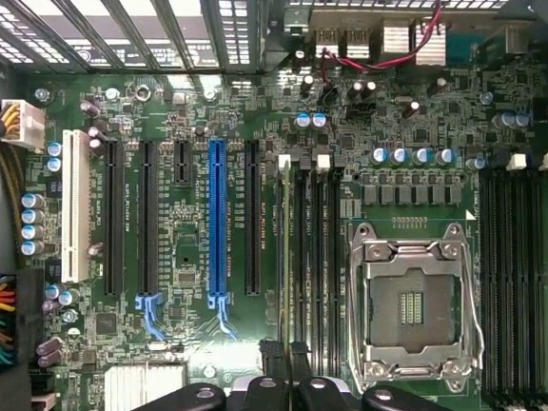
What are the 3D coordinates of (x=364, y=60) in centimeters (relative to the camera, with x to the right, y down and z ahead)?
(5.3, -8.5, 22.2)

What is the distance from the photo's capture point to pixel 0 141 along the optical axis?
0.20 metres

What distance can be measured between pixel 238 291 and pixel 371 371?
0.09 m

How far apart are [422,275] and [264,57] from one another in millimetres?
159

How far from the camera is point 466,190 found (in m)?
0.23

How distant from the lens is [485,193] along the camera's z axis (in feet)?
0.76

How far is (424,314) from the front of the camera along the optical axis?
22.6 cm

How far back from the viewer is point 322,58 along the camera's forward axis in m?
0.22

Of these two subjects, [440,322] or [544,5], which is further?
[440,322]

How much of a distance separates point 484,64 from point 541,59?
0.04 metres

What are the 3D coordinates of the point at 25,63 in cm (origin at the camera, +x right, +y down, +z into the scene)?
(-14.2, -8.1, 21.0)

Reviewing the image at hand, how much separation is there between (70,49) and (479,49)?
238mm

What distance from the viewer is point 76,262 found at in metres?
0.20

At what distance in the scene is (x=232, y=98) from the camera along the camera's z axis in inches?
9.01

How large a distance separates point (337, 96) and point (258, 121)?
49 mm

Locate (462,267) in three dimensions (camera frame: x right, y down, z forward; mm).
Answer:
(114, 38, 227)

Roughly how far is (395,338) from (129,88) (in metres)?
0.22

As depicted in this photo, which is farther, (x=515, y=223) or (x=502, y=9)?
(x=515, y=223)

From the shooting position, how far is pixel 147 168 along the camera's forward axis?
0.22 m

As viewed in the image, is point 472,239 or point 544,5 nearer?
point 544,5

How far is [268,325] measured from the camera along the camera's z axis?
223 mm
